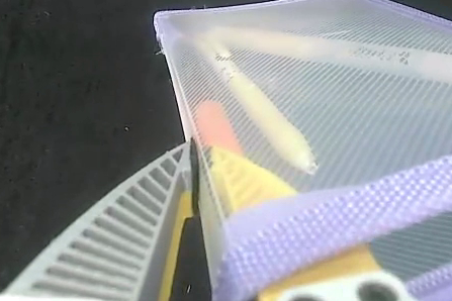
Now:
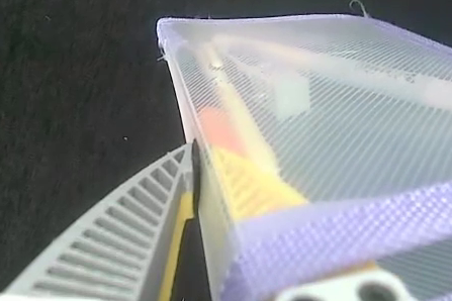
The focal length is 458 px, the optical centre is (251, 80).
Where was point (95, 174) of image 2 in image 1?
[98, 164]
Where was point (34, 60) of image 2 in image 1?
[35, 54]
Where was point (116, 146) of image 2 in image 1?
[118, 137]
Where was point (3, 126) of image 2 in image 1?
[8, 120]
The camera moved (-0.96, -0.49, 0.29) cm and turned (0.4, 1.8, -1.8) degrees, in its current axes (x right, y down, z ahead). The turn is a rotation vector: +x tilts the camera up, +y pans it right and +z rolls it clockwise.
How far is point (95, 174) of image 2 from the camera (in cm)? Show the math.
Match in image 1: (98, 164)
Lens distortion: small
Corrected for the turn = (98, 164) rotated by (-0.4, -1.8, 1.8) degrees = (79, 163)
Disparity in x = 79 - 95 = -16 px
Pixels from centre = 79 - 251 = -172 px
Depth = (focal length · move right - pixels from centre · move ahead) / disparity = (458 · (-0.96) - (-172) · 0.29) / (-16) = (-439.68 - (-49.88)) / (-16) = -389.8 / (-16) = 24.4 cm
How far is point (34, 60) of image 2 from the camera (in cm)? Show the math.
Match in image 1: (35, 54)
Lens distortion: small
Corrected for the turn = (35, 54) rotated by (-0.4, -1.8, 1.8) degrees = (18, 50)
Disparity in x = 18 - 34 = -16 px
Pixels from centre = 18 - 251 = -233 px
Depth = (focal length · move right - pixels from centre · move ahead) / disparity = (458 · (-0.96) - (-233) · 0.29) / (-16) = (-439.68 - (-67.57)) / (-16) = -372.11 / (-16) = 23.3 cm
